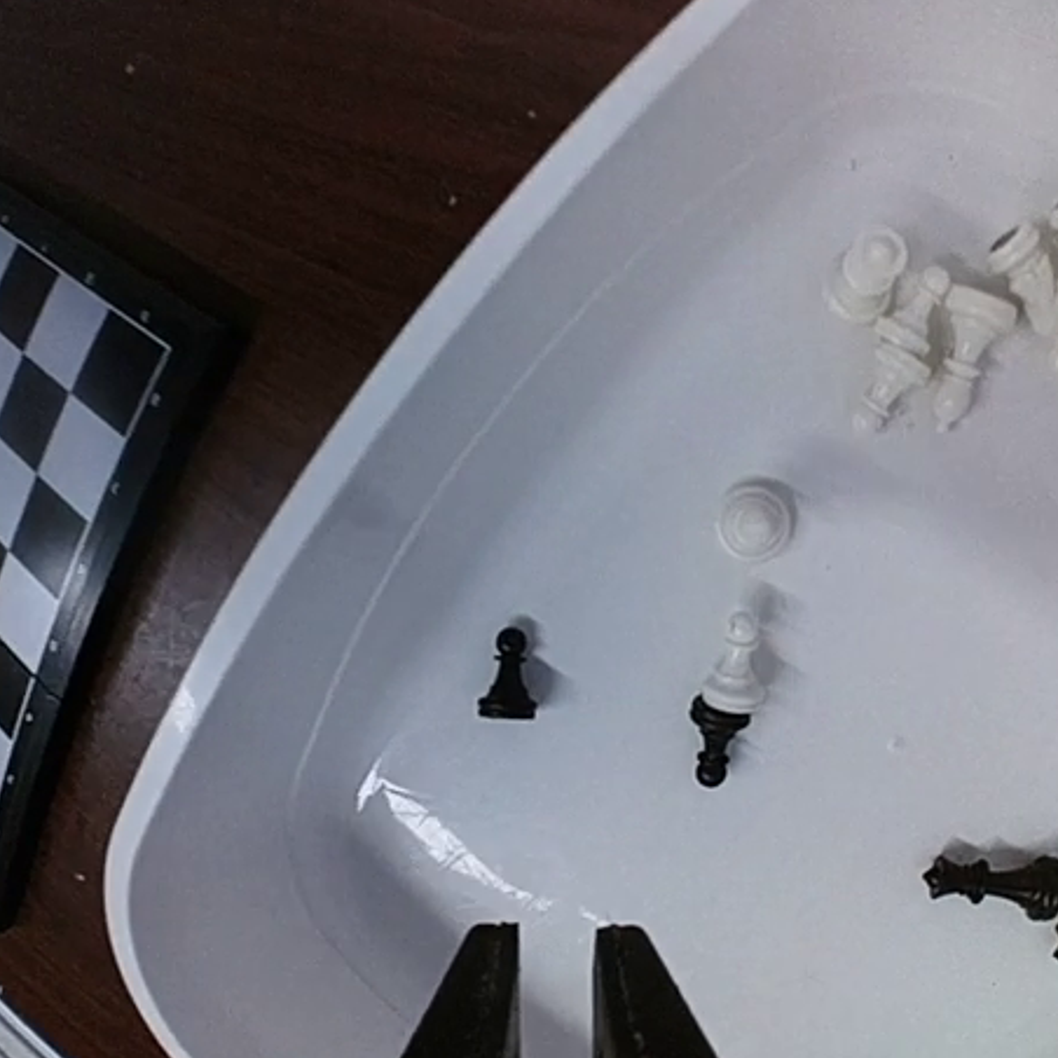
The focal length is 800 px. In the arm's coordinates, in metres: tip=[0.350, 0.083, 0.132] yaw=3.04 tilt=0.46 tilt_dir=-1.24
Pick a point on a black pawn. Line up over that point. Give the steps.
Black pawn: at (509, 703)
Spot straight below the gripper: (644, 740)
Offset right in the picture ≈ -0.034 m
Offset up in the picture ≈ 0.013 m
Picture right, in the arm's axes = (cos(yaw), sin(yaw)) = (cos(3.04), sin(3.04)) = (-0.995, 0.101)
Picture up, in the arm's axes = (-sin(yaw), cos(yaw)) = (-0.101, -0.995)
Move = offset right × picture right + offset up × picture up = -0.034 × (-0.995, 0.101) + 0.013 × (-0.101, -0.995) = (0.033, -0.016) m
New position = tip + move = (0.350, 0.083) + (0.033, -0.016) = (0.383, 0.067) m
Length of the move = √(0.033² + (-0.016)²) = 0.037 m
Already lined up (within 0.02 m)? 0.037 ≥ 0.02, so no
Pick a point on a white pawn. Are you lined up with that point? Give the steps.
White pawn: at (731, 686)
Spot straight below the gripper: (644, 740)
Offset right in the picture ≈ 0.023 m
Offset up in the picture ≈ 0.016 m
Picture right, in the arm's axes = (cos(yaw), sin(yaw)) = (cos(3.04), sin(3.04)) = (-0.995, 0.101)
Picture up, in the arm's axes = (-sin(yaw), cos(yaw)) = (-0.101, -0.995)
Move = offset right × picture right + offset up × picture up = 0.023 × (-0.995, 0.101) + 0.016 × (-0.101, -0.995) = (-0.025, -0.014) m
New position = tip + move = (0.350, 0.083) + (-0.025, -0.014) = (0.325, 0.069) m
Length of the move = √((-0.025)² + (-0.014)²) = 0.029 m
Lined up (within 0.02 m)? 0.029 ≥ 0.02, so no
